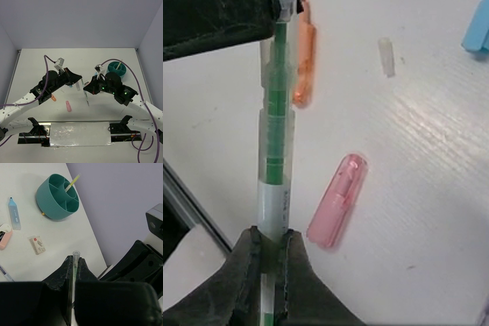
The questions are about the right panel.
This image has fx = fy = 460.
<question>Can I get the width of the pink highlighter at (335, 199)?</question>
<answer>2.7 centimetres</answer>
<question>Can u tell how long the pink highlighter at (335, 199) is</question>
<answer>8.6 centimetres</answer>
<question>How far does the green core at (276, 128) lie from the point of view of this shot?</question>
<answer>12.7 centimetres</answer>
